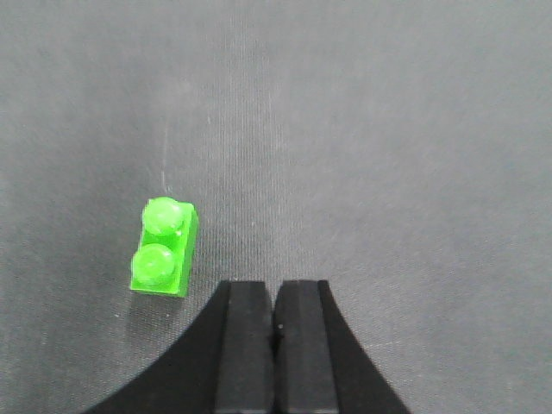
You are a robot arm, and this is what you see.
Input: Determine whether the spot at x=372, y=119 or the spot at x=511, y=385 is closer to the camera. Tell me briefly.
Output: The spot at x=511, y=385 is closest.
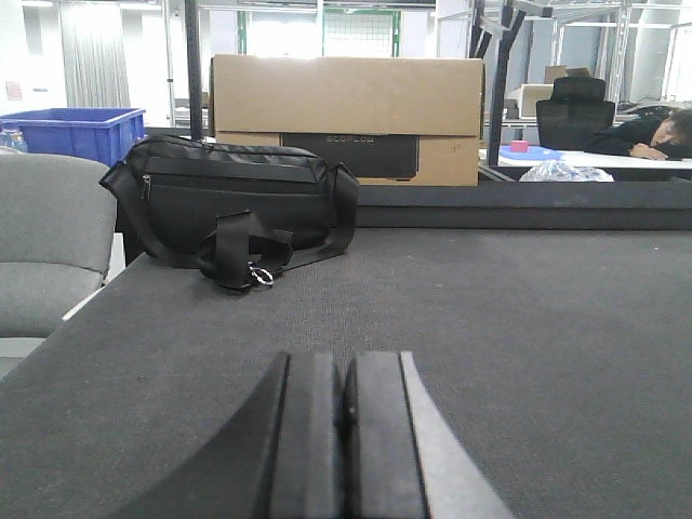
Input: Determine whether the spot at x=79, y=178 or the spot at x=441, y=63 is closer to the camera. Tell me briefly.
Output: The spot at x=441, y=63 is closest.
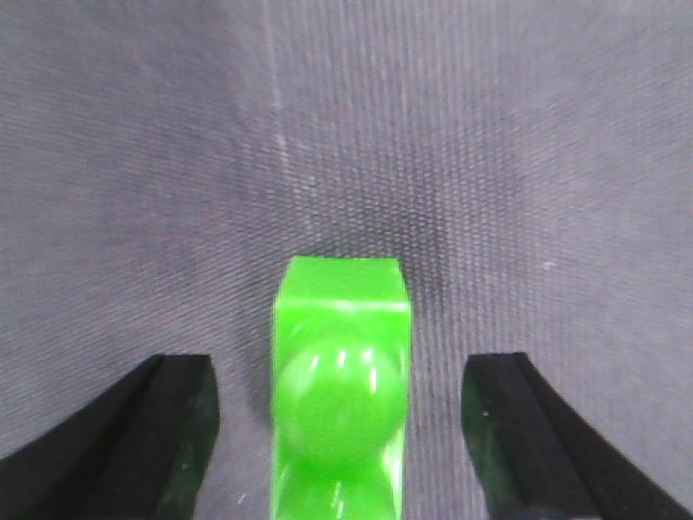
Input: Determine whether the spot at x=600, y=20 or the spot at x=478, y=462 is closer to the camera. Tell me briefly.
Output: The spot at x=478, y=462 is closest.
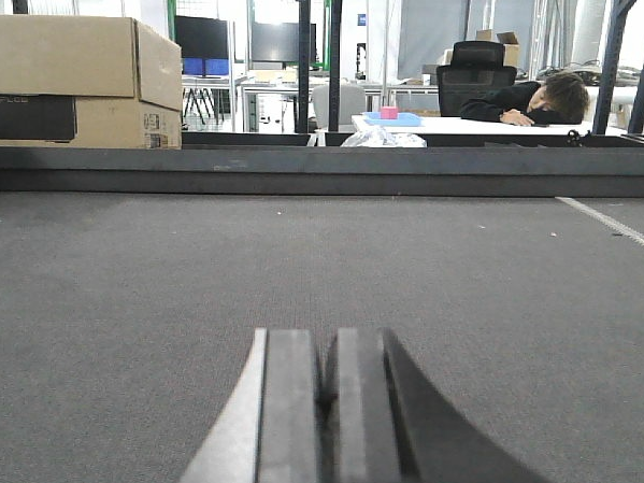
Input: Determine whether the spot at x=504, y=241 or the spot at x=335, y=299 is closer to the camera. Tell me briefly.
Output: The spot at x=335, y=299 is closest.
